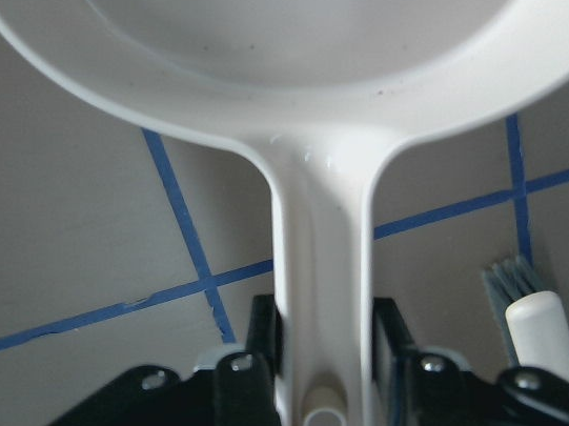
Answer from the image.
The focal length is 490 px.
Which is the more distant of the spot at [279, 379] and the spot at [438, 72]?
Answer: The spot at [438, 72]
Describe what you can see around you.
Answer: A glossy white object with a narrow handle and a wide, flaring end fills the middle and top of the view, with the dark gripper jaws on either side of the handle. Behind it is a grey tiled surface with blue lines between the tiles. At the lower right is part of a white item with grey bristles, which looks like a brush.
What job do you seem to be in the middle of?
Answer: Probably sweeping or tidying up.
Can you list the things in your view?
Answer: I can see a white object that looks like a dustpan, a white brush with grey bristles, dark gripper jaws and grey tiles with blue lines.
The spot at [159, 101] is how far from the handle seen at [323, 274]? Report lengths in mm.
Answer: 81 mm
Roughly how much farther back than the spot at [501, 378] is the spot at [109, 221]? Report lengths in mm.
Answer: 223 mm
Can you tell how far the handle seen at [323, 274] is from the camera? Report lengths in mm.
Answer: 151 mm
